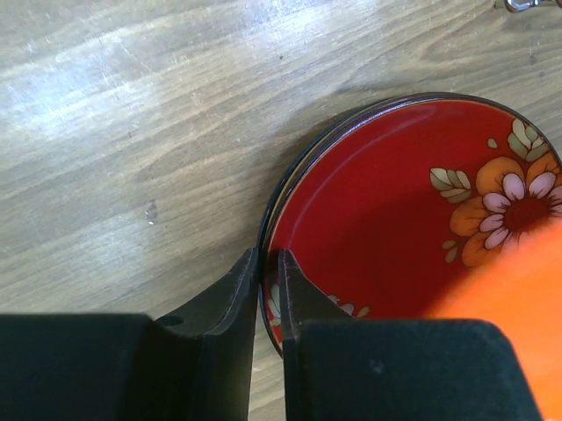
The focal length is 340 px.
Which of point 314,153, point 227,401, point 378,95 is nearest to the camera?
point 227,401

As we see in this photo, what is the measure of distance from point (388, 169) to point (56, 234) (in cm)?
15.1

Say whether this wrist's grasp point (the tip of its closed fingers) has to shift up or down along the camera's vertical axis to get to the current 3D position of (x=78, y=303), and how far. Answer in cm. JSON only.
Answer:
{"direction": "down", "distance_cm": 2.4}

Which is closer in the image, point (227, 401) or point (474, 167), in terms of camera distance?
point (227, 401)

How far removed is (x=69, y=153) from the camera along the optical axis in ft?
0.462

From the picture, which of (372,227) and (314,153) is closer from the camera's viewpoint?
(314,153)

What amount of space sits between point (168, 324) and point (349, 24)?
0.143 metres

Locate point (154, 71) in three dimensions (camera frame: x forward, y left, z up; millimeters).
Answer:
(138, 52, 58)

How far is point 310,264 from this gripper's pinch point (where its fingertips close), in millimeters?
21

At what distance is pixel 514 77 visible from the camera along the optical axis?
177 millimetres

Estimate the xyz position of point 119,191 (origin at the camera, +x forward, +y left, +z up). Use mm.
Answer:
(150, 72, 10)

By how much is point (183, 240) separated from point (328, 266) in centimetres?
7.0

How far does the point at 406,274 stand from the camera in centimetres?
17.5

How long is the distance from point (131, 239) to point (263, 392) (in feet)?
0.403

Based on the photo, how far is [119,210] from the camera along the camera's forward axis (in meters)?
0.153

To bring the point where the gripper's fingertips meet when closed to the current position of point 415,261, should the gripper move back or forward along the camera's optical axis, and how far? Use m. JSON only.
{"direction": "forward", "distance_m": 0.025}

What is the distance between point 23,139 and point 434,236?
188 millimetres

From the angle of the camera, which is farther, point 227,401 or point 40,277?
point 40,277

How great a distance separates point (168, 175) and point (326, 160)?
0.070m

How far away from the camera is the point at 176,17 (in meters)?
0.134

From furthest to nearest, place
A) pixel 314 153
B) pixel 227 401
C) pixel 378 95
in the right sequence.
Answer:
pixel 378 95 → pixel 314 153 → pixel 227 401

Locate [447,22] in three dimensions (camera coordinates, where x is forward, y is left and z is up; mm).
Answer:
(160, -77, 90)

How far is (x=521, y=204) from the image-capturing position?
0.169 m

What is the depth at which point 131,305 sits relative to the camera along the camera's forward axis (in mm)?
169

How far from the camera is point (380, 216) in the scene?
0.165 metres

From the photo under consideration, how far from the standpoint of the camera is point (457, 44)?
0.538 feet

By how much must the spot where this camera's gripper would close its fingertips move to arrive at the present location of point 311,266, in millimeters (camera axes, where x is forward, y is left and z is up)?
(9, -19, -5)
